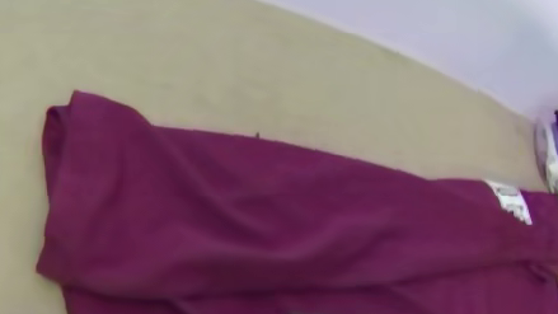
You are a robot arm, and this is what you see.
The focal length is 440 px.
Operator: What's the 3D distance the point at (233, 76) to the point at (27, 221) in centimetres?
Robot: 20.5cm
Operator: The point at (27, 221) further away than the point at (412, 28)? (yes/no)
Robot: No
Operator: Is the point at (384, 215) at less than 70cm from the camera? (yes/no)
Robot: Yes
